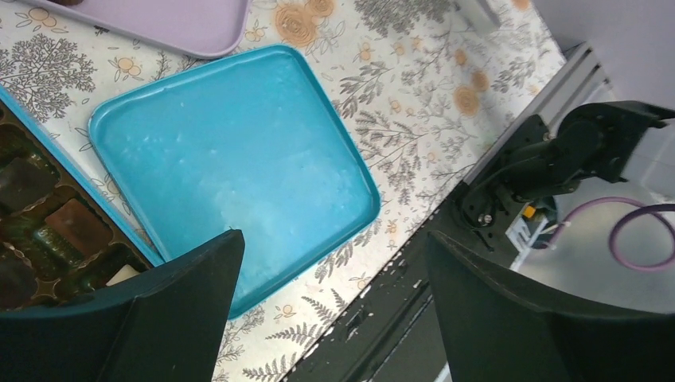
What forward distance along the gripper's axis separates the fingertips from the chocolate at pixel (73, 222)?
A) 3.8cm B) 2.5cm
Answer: A) 3.8cm
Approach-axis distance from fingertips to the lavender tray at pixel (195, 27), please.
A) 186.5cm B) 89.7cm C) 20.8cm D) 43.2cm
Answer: C) 20.8cm
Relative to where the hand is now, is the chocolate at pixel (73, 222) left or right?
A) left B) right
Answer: A) left
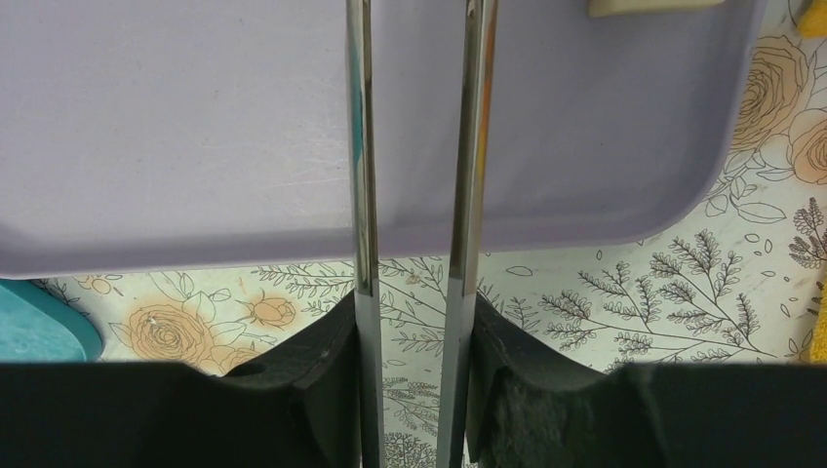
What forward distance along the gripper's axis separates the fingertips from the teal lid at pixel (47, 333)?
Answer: 1.0cm
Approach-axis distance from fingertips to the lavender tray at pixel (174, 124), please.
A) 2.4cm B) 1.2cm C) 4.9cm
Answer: C) 4.9cm
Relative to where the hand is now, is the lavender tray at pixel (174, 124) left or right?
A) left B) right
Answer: A) left
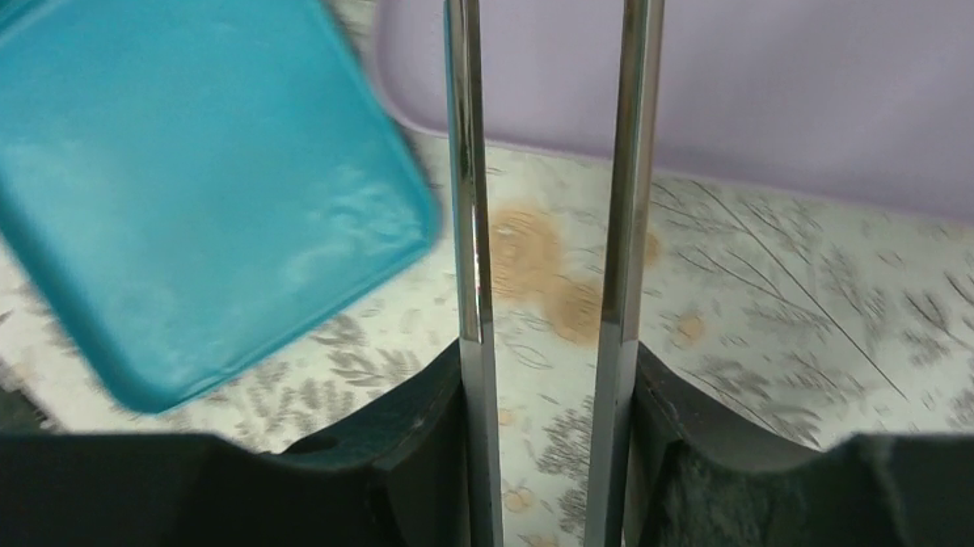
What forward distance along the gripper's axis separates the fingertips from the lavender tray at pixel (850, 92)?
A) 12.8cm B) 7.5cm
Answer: A) 12.8cm
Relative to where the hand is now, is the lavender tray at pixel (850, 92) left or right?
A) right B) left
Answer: A) right
